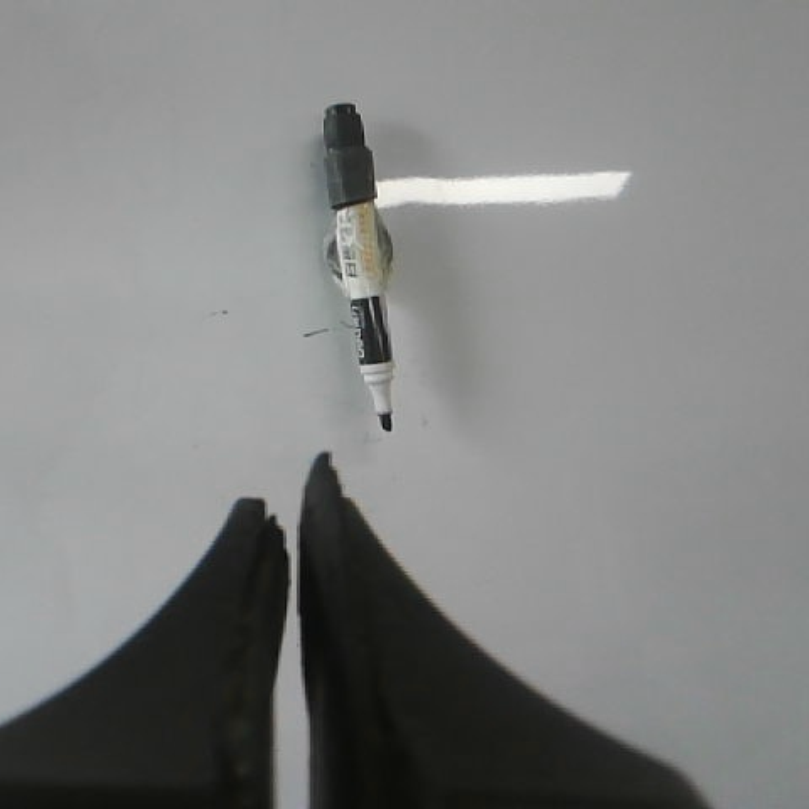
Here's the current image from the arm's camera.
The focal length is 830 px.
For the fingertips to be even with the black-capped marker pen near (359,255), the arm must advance 23.9 cm.
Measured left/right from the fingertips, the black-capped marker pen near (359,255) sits 2.9 cm to the right.
